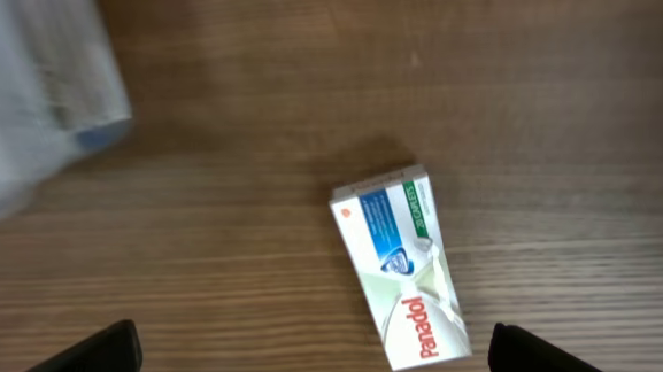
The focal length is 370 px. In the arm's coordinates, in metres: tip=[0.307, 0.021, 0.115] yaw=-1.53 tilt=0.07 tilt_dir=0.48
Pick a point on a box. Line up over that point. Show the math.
Box: pixel (385, 214)
Spot straight below the gripper: (331, 194)
Gap right in the picture: about 0.027 m
Gap up in the picture: about -0.006 m
Picture right, in the arm's axes = (cos(yaw), sin(yaw)) = (cos(-1.53), sin(-1.53)) = (0.041, -0.999)
Picture up, in the arm's axes = (-sin(yaw), cos(yaw)) = (0.999, 0.041)
Move = gap right * picture right + gap up * picture up = 0.027 * (0.041, -0.999) + (-0.006) * (0.999, 0.041) = (-0.005, -0.027) m
Goal = tip + move = (0.307, 0.021) + (-0.005, -0.027) = (0.302, -0.006) m
Length of the move = sqrt((-0.005)^2 + (-0.027)^2) = 0.027 m
Lined up before moving (within 0.02 m)? 0.027 >= 0.02, so no
